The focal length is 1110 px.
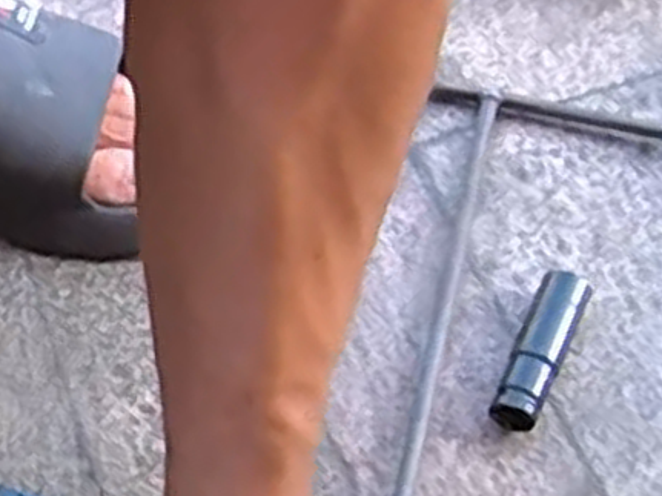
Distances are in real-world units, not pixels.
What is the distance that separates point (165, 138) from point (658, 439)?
0.304 m

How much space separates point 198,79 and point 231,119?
0.041 ft

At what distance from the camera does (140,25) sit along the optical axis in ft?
0.899

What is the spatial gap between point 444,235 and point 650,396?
118 millimetres

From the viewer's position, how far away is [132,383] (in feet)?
1.598

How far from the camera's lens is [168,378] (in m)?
0.307

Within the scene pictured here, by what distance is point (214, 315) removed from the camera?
0.939 feet

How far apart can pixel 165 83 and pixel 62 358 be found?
0.821 feet

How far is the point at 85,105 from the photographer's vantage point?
1.653ft

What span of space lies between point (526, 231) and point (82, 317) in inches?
8.50

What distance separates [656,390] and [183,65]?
1.061 ft

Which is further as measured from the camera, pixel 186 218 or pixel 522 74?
pixel 522 74

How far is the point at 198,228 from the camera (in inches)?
11.06

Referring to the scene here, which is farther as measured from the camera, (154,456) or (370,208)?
(154,456)

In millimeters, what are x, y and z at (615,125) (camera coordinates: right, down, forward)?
(143, -62, 585)

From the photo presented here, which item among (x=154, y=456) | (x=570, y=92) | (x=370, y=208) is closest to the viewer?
(x=370, y=208)

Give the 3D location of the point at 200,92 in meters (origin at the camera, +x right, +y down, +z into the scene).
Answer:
(-0.031, -0.037, 0.262)

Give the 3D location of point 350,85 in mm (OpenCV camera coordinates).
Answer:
(4, -37, 254)

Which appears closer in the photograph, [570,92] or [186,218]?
[186,218]

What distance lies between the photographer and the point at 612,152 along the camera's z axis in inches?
22.75

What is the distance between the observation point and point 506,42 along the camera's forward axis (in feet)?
1.993

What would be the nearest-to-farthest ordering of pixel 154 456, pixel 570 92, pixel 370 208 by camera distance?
pixel 370 208
pixel 154 456
pixel 570 92

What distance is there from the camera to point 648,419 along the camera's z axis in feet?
1.646
